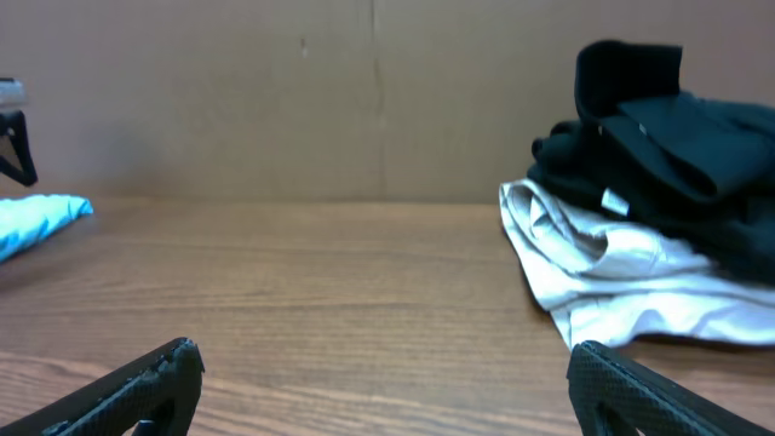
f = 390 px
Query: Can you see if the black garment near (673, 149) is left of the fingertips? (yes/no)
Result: no
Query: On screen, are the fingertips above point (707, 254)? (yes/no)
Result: no
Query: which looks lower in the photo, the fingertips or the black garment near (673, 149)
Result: the fingertips
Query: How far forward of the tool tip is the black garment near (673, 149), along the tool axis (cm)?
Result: 22.8
